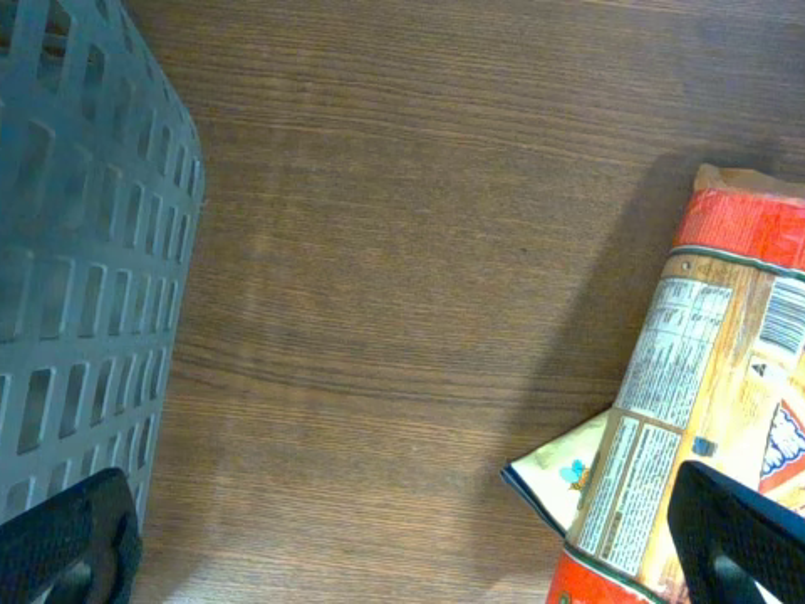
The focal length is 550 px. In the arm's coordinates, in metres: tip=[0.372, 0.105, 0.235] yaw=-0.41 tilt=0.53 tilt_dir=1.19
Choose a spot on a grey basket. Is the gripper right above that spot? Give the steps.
Grey basket: pixel (37, 173)
Spot straight below the gripper: (409, 386)
Error right in the image ≈ -0.113 m
Error up in the image ≈ 0.077 m
Image right, in the arm's axes = (cos(yaw), sin(yaw)) = (cos(-0.41), sin(-0.41)) = (0.917, -0.399)
Image up, in the arm's axes = (-sin(yaw), cos(yaw)) = (0.399, 0.917)
Move = error right · image right + error up · image up = -0.113 · (0.917, -0.399) + 0.077 · (0.399, 0.917) = (-0.073, 0.116) m
Goal = tip + move = (0.372, 0.105) + (-0.073, 0.116) = (0.299, 0.221) m
Distance to move = √((-0.073)² + 0.116²) = 0.137 m
Lined up (within 0.02 m)? 0.137 ≥ 0.02, so no
